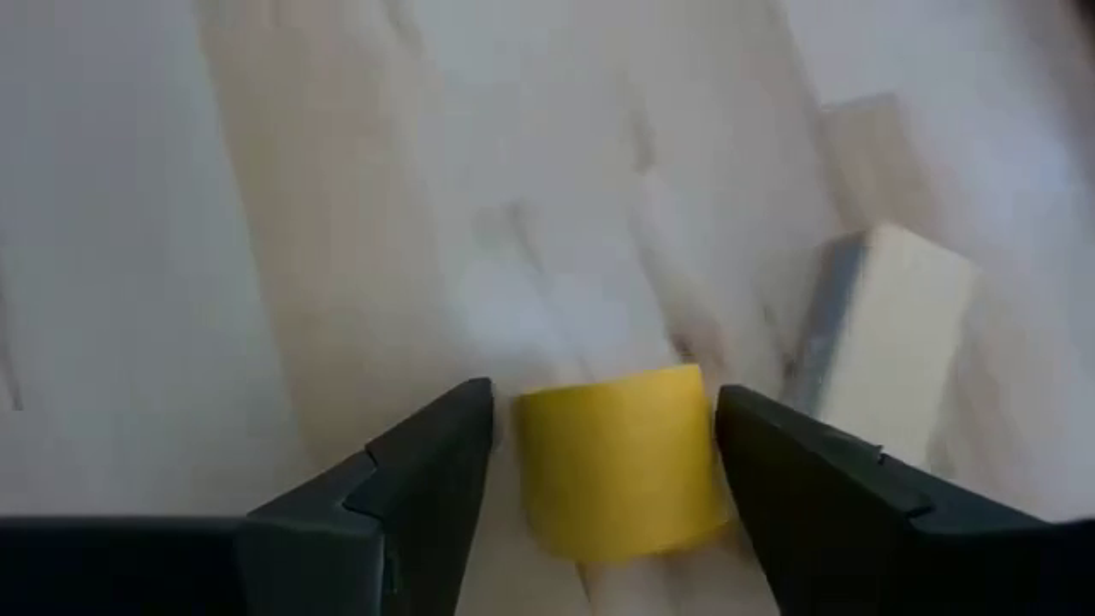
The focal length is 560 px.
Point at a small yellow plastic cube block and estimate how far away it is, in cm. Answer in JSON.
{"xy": [620, 461], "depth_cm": 9.3}
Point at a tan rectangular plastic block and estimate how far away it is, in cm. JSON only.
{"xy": [892, 343], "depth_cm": 10.8}
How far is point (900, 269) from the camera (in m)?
0.111
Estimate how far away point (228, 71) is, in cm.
11.1
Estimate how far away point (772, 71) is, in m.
0.132
